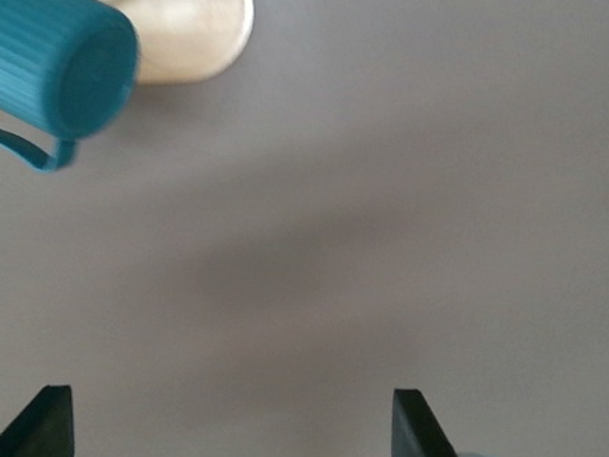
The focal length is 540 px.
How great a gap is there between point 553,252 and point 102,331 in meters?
0.500

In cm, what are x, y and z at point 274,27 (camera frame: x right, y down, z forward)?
(-2.9, -19.3, 50.7)

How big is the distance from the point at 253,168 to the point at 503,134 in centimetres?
25.9

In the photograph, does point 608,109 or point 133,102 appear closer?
point 133,102

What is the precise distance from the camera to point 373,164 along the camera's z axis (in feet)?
1.832

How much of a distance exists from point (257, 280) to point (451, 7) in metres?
0.338

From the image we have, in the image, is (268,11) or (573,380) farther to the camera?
(573,380)

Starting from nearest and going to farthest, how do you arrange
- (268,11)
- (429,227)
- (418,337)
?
(268,11) < (429,227) < (418,337)

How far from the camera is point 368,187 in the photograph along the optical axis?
566 millimetres

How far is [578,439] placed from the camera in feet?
2.258

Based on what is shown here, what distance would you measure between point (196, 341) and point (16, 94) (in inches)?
14.47

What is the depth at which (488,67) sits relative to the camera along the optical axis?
1.771 feet

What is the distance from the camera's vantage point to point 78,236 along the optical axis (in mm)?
551

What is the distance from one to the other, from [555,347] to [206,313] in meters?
0.400

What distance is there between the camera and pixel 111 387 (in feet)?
1.996

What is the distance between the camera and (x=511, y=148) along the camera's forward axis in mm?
568

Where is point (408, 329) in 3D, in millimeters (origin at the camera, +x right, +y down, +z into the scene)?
(115, 111, 621)

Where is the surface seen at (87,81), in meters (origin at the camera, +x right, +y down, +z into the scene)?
(-0.134, -0.091, 0.321)

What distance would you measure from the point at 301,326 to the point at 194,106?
26.4cm

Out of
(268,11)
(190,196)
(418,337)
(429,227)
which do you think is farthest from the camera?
(418,337)

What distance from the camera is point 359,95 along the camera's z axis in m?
0.536

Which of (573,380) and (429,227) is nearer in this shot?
(429,227)

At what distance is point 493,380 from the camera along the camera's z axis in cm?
65.2
